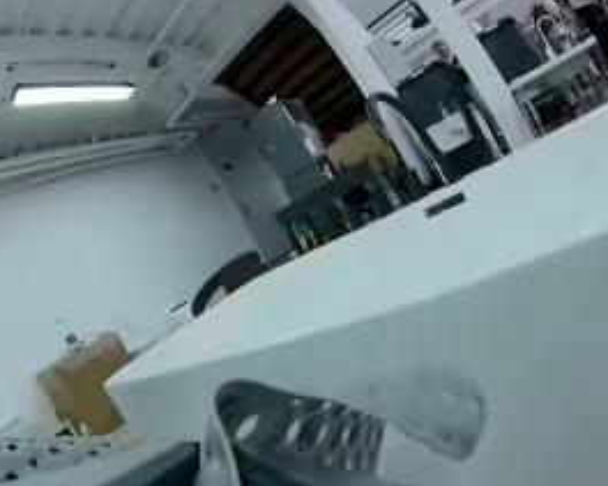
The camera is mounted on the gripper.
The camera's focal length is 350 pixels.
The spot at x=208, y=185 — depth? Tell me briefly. 459 cm from the camera.
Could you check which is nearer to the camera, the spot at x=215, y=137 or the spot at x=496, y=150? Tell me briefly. The spot at x=496, y=150, by the look of it.
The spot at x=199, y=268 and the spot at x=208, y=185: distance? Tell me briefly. Best guess: 127 cm.
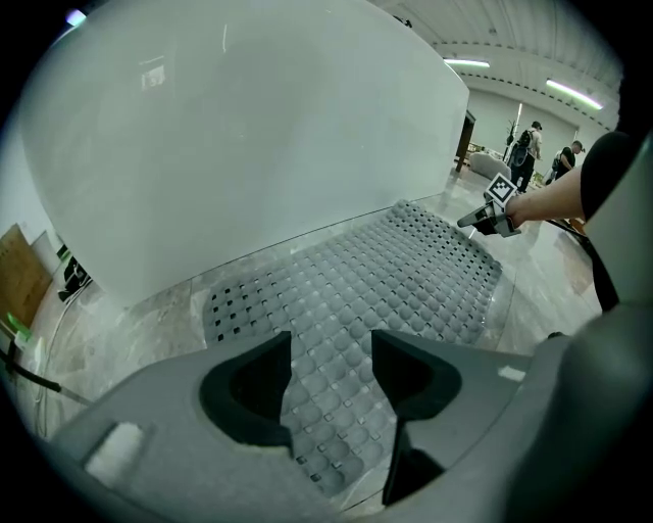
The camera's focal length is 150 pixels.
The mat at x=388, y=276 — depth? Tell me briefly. 28 cm from the camera.
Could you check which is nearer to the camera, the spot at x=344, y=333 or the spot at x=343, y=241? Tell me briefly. The spot at x=344, y=333, by the look of it.
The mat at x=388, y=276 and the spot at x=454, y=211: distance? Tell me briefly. Best guess: 54 cm.
